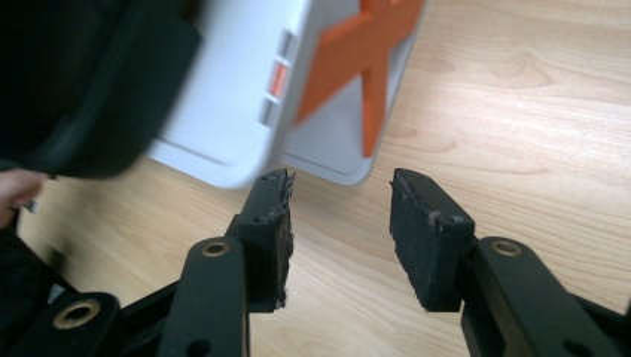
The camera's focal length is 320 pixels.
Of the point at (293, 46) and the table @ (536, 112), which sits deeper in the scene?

the table @ (536, 112)

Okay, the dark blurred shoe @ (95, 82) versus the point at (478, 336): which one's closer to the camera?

the point at (478, 336)

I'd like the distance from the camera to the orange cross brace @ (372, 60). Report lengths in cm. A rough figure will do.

roughly 20 centimetres

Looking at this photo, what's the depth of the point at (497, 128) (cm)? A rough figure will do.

roughly 24 centimetres

